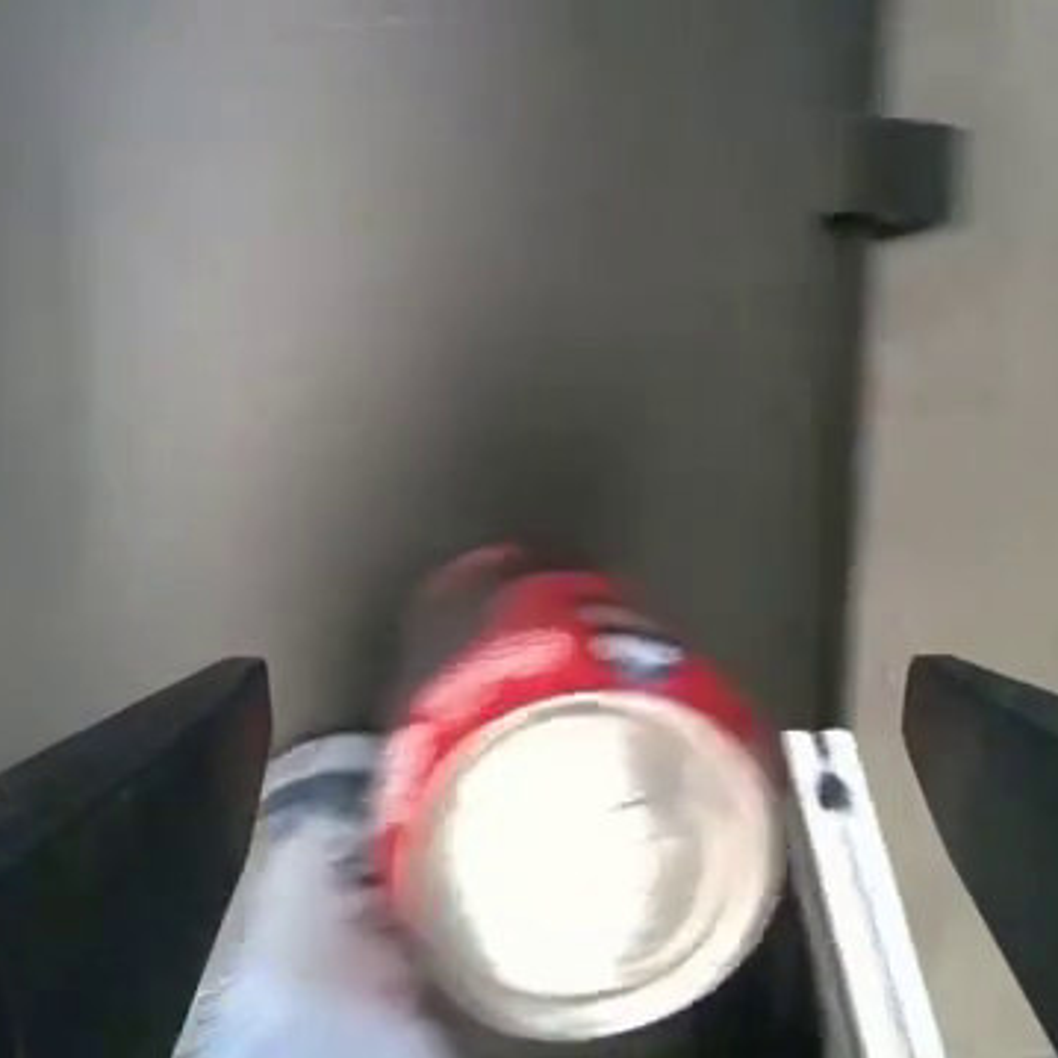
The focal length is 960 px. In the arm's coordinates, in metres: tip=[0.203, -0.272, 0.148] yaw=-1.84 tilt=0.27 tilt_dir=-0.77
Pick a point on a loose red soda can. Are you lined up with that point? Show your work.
Loose red soda can: at (576, 820)
Going straight down, the gripper lands at: (551, 640)
Error right in the image ~ 0.002 m
Error up in the image ~ -0.025 m
Image right, in the arm's axes = (cos(yaw), sin(yaw)) = (cos(-1.84), sin(-1.84)) = (-0.266, -0.964)
Image up, in the arm's axes = (-sin(yaw), cos(yaw)) = (0.964, -0.266)
Move = error right * image right + error up * image up = 0.002 * (-0.266, -0.964) + (-0.025) * (0.964, -0.266) = (-0.025, 0.005) m
Target = tip + move = (0.203, -0.272) + (-0.025, 0.005) = (0.178, -0.267) m
Length of the move = sqrt((-0.025)**2 + 0.005**2) = 0.025 m
Lined up (within 0.02 m)? 0.025 >= 0.02, so no
